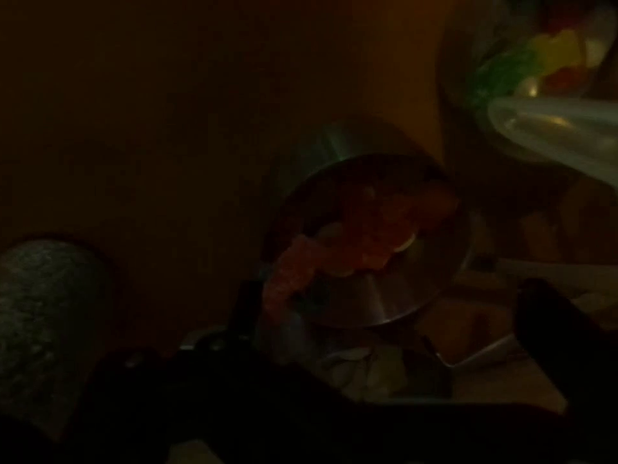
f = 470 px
Query: What's the distance from my viewpoint to the metal cup at (x=378, y=293)? (in cm) Roughly is fine. Digits only.
Result: 19
Query: What's the distance from my viewpoint to pixel (x=462, y=113)? (in cm) Roughly is fine. Digits only.
Result: 17
Query: What's the distance from my viewpoint to pixel (x=335, y=227)? (in cm) Roughly is fine. Digits only.
Result: 17
Query: What's the distance from my viewpoint to pixel (x=250, y=58)? (in cm) Roughly is fine. Digits only.
Result: 15
